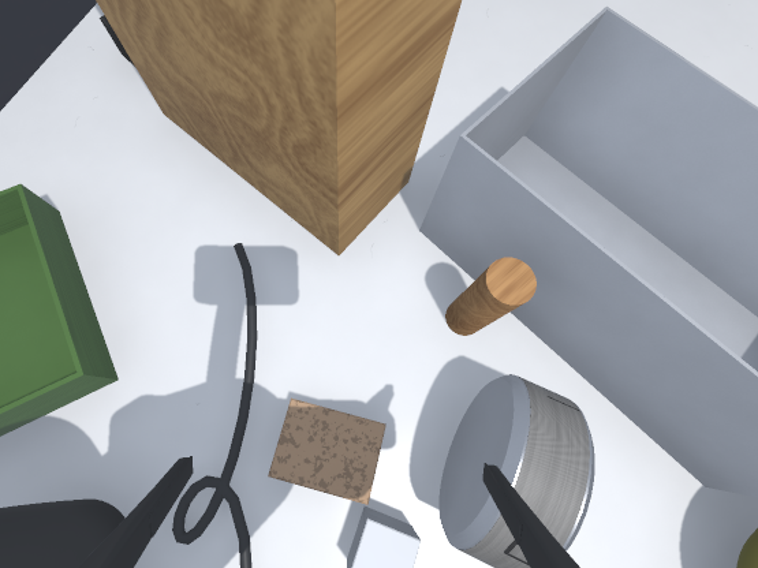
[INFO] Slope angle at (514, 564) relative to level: 57°
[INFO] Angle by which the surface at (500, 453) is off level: 89°
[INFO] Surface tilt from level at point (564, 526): 18°
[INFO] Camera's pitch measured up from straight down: 19°
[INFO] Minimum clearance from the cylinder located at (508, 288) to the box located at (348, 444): 7.3 centimeters
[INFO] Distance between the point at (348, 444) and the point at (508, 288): 11.8 centimeters
